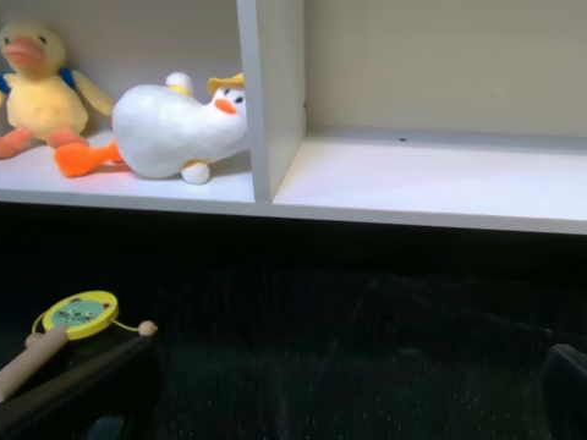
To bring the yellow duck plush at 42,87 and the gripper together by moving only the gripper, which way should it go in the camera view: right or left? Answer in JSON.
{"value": "left"}

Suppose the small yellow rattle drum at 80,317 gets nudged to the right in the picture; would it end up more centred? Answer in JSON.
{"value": "yes"}

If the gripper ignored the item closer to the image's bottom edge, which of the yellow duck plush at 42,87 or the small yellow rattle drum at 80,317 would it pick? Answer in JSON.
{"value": "the yellow duck plush"}

